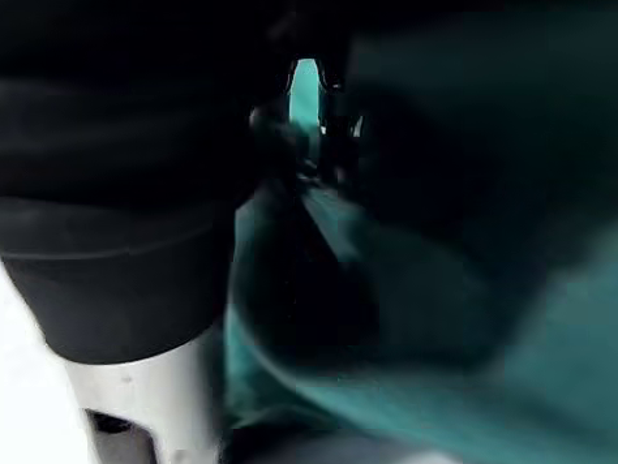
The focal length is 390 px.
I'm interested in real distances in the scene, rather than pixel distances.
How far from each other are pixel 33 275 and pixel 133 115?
0.026 metres

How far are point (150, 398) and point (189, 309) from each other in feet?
0.051

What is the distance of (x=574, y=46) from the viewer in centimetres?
9.7

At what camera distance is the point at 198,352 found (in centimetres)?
5.9

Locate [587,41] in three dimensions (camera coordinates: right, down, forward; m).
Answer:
(0.064, -0.044, 0.097)

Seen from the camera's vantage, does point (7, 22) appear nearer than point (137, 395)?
Yes

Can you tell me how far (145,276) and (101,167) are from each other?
0.051 feet

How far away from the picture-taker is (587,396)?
74mm

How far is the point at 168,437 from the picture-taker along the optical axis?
63mm

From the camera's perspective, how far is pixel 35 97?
0.039 metres

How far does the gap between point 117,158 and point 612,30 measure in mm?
111

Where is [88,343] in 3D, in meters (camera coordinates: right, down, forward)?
(-0.031, 0.016, 0.052)

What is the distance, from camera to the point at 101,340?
53 millimetres

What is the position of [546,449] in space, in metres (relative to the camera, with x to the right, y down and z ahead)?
(0.042, 0.039, 0.070)

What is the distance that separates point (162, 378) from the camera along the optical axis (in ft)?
0.186

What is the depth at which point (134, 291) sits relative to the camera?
0.051m

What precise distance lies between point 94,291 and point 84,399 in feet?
0.062

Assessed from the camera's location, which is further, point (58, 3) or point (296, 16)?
point (296, 16)

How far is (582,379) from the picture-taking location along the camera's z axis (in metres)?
0.076

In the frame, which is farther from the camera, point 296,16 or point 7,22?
point 296,16
